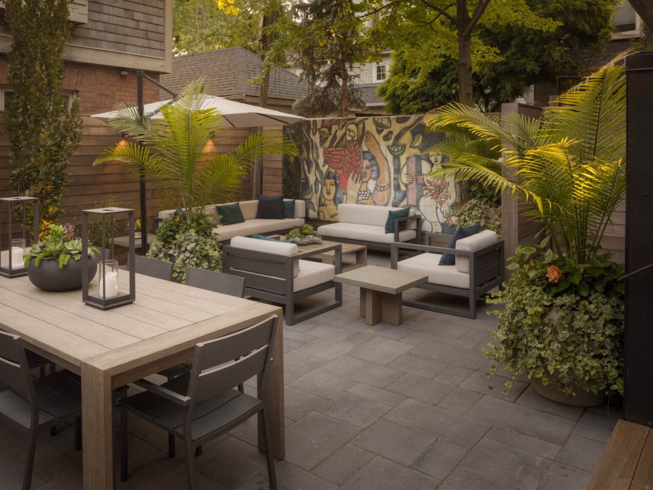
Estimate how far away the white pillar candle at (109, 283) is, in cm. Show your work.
Edge pixels: (108, 271), (108, 298)
Real size: about 14.4 cm
Size in pixels = 298 - 271 = 27 px
Focal length: about 550 px
Distance from the camera = focal length * real size / size in pixels = 550 * 14.4 / 27 = 293.3 cm
